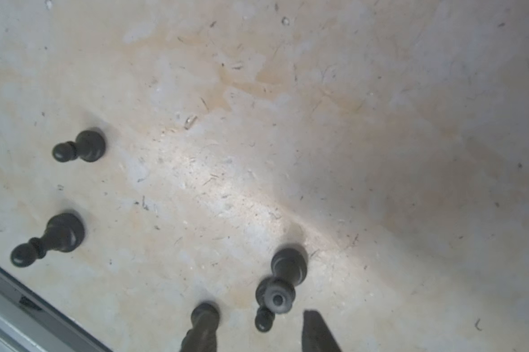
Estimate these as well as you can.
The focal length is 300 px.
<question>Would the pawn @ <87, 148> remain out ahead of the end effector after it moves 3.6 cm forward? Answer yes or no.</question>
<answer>yes</answer>
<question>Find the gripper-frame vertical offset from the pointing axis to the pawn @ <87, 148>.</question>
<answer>1.7 cm up</answer>
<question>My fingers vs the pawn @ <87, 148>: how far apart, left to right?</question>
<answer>8.8 cm left</answer>
